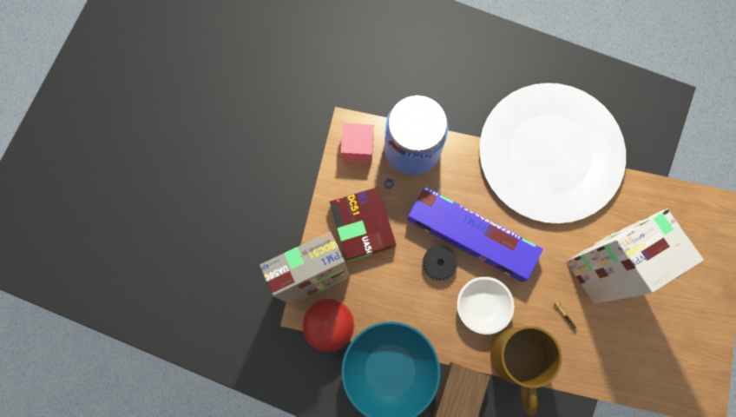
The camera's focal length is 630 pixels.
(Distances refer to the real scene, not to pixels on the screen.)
The straight-line distance between pixel (x=536, y=213) and pixel (x=572, y=163) is 10 cm.
The camera is separated from the block at (x=357, y=142) by 89 cm.
Between the jar at (x=415, y=135) and the block at (x=357, y=142), the distance is 10 cm.
Out of the jar at (x=415, y=135) and pixel (x=632, y=86), closest to the camera is the jar at (x=415, y=135).
The distance separating the box at (x=363, y=224) and pixel (x=603, y=268) is roughly 32 cm.
